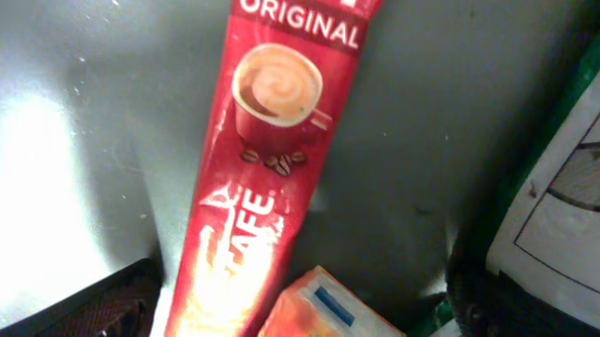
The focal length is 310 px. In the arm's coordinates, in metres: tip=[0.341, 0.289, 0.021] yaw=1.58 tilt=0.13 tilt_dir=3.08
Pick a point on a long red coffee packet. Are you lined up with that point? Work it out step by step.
Long red coffee packet: pixel (267, 160)
Spot straight below the gripper: (299, 276)
Error right in the image: about -0.008 m
Error up in the image: about 0.040 m
Image right, in the arm's axes = (cos(yaw), sin(yaw)) = (cos(1.58), sin(1.58)) = (-0.009, 1.000)
Image up, in the arm's axes = (-sin(yaw), cos(yaw)) = (-1.000, -0.009)
Move = error right * image right + error up * image up = -0.008 * (-0.009, 1.000) + 0.040 * (-1.000, -0.009) = (-0.040, -0.008) m
New position = tip + move = (0.341, 0.289) + (-0.040, -0.008) = (0.301, 0.281) m
Length of the move = sqrt((-0.040)^2 + (-0.008)^2) = 0.041 m
Lined up (within 0.02 m)? 0.041 >= 0.02, so no
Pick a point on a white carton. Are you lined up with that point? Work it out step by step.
White carton: pixel (562, 202)
Spot straight below the gripper: (299, 276)
Error right in the image: about 0.059 m
Error up in the image: about 0.033 m
Image right, in the arm's axes = (cos(yaw), sin(yaw)) = (cos(1.58), sin(1.58)) = (-0.009, 1.000)
Image up, in the arm's axes = (-sin(yaw), cos(yaw)) = (-1.000, -0.009)
Move = error right * image right + error up * image up = 0.059 * (-0.009, 1.000) + 0.033 * (-1.000, -0.009) = (-0.034, 0.059) m
New position = tip + move = (0.341, 0.289) + (-0.034, 0.059) = (0.307, 0.348) m
Length of the move = sqrt((-0.034)^2 + 0.059^2) = 0.068 m
Lined up (within 0.02 m)? 0.068 >= 0.02, so no
